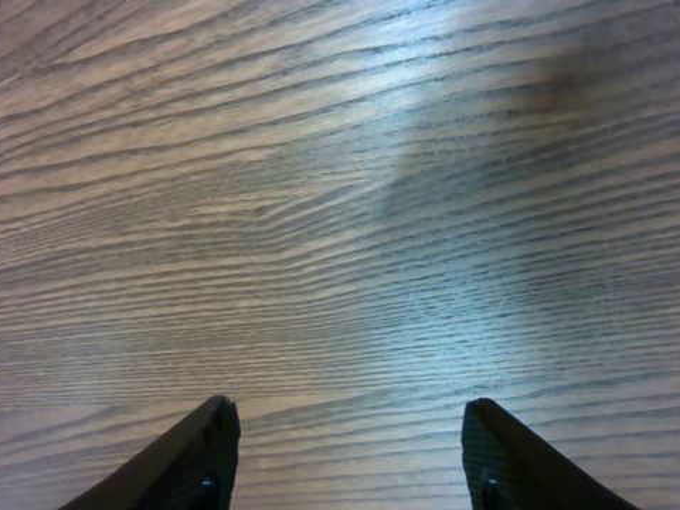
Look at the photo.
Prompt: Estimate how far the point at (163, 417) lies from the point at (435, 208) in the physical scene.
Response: 190 millimeters.

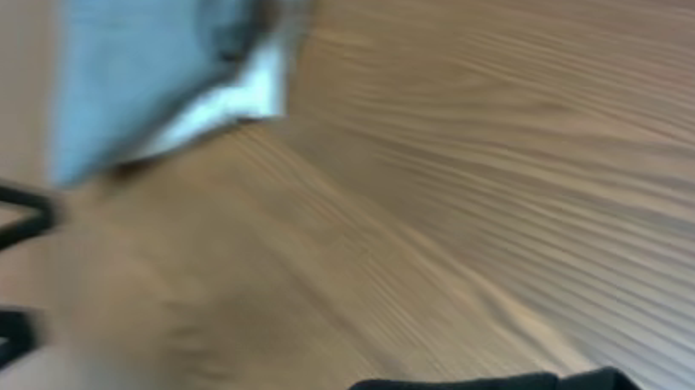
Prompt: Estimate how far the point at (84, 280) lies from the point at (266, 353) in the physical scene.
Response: 284 millimeters.

